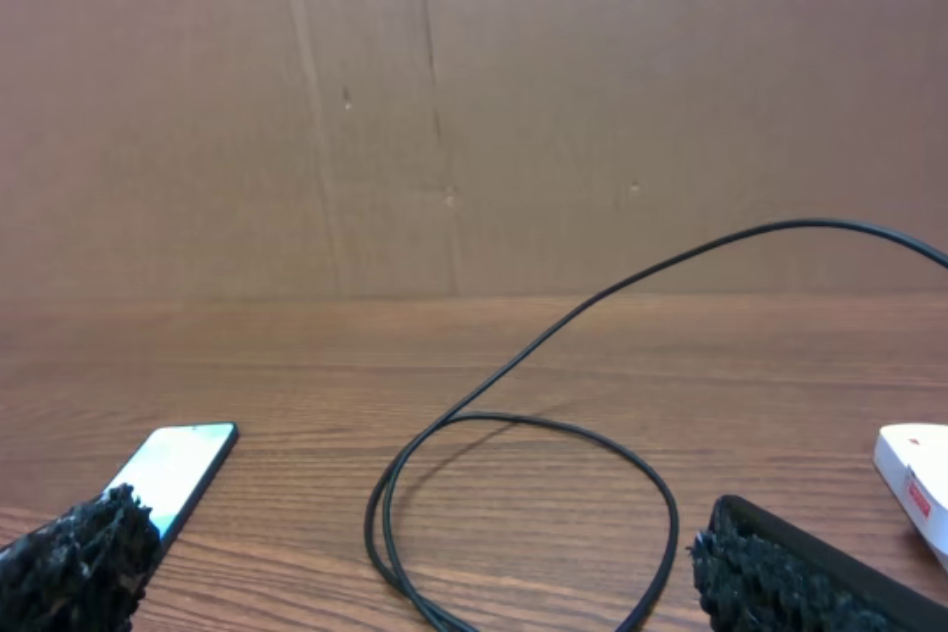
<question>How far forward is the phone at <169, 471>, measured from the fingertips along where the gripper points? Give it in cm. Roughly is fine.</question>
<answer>26</answer>
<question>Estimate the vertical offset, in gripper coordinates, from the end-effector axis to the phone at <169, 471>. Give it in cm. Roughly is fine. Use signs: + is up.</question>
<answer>-21</answer>
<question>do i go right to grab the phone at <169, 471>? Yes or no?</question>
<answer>No</answer>
